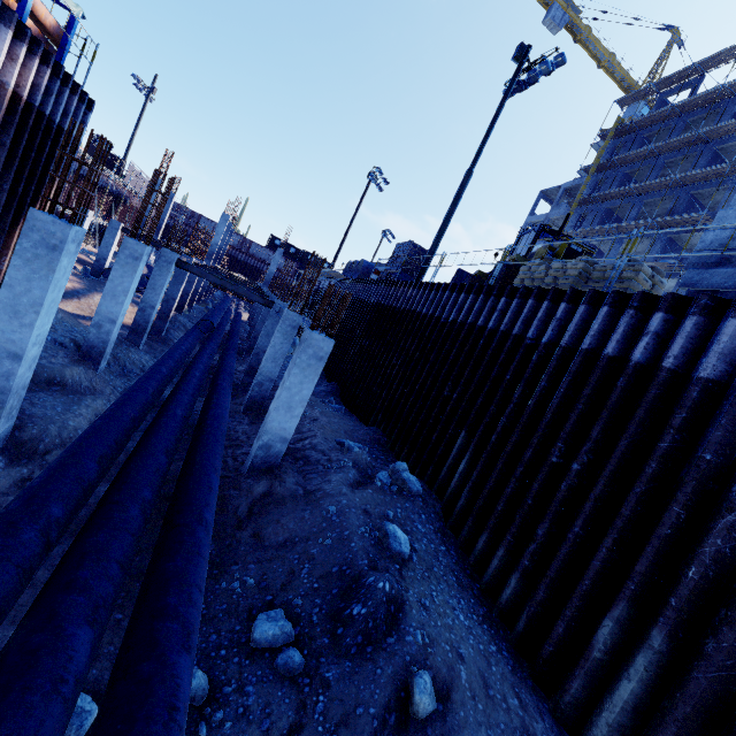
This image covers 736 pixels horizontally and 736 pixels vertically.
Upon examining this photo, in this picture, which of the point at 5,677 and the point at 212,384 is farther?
the point at 212,384

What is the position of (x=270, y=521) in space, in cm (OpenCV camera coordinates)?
(-188, 297, 712)

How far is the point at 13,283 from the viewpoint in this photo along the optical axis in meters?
6.17

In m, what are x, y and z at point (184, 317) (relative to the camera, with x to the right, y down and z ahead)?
(-12.34, -3.36, 24.75)

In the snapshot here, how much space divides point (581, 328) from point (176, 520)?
7817 mm

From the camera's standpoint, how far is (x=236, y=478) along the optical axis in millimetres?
8062

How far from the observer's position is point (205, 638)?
5070 mm

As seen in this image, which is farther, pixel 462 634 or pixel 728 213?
pixel 728 213

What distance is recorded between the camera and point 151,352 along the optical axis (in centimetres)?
1728

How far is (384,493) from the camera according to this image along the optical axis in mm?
8305

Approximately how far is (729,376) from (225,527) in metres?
8.32

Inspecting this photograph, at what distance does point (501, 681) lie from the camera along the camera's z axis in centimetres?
533

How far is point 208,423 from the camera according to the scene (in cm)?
816

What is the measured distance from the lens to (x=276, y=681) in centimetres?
466

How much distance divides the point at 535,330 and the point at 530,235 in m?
9.84

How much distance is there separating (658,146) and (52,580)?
161 feet

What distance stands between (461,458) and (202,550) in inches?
245

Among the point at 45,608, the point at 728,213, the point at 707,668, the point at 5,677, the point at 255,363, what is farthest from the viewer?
the point at 255,363

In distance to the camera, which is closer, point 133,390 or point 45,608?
point 45,608

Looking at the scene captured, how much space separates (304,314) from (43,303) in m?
29.3

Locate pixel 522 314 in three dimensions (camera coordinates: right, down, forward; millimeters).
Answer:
(3730, -1290, 8875)

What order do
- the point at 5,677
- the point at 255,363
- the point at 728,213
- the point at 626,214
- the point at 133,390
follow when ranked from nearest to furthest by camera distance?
the point at 5,677 → the point at 728,213 → the point at 133,390 → the point at 255,363 → the point at 626,214

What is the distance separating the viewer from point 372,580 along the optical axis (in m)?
5.68
